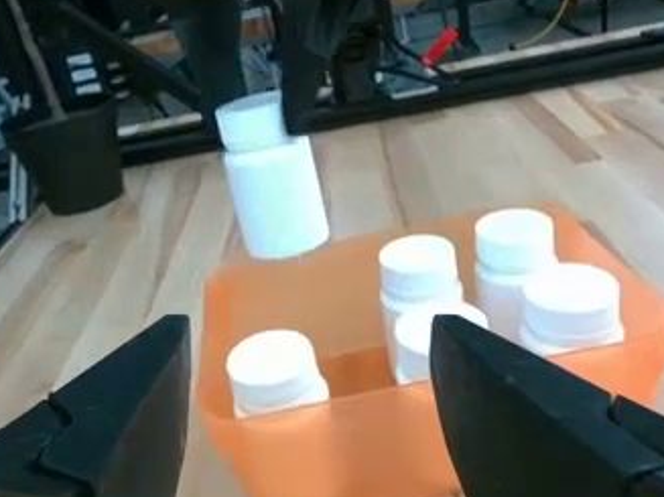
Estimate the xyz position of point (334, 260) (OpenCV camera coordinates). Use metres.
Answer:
(0.000, 0.006, 0.354)

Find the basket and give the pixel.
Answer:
[429,424]

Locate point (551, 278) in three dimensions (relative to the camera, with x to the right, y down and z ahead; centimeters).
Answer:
(8.9, 1.2, 28.0)

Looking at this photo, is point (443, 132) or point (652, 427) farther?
point (443, 132)

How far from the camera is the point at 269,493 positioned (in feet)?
0.87

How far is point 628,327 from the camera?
27.4cm

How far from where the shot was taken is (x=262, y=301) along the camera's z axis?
13.94 inches

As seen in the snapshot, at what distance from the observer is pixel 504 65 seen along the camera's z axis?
2.550 feet

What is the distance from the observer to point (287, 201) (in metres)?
0.29

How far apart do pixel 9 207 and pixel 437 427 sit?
1.897ft

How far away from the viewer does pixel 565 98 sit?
69.2 cm

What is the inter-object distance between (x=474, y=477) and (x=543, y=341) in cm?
19.2

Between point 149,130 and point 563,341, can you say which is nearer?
point 563,341

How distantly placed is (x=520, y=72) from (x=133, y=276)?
0.49 m

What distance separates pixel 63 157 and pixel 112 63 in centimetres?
15.5

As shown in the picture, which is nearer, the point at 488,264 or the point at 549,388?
the point at 549,388

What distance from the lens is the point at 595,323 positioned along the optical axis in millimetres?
264

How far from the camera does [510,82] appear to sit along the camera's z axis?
28.91 inches
